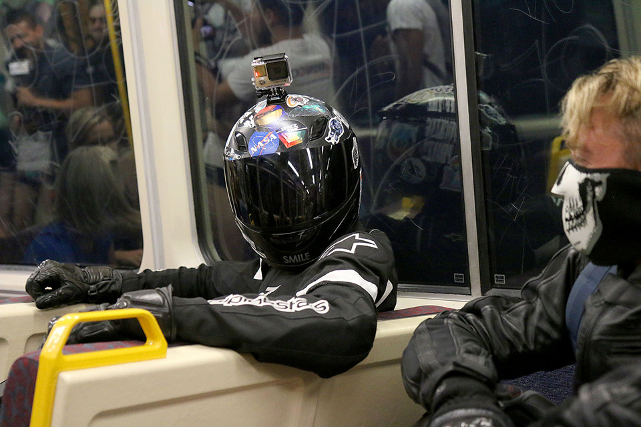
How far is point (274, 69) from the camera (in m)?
3.001
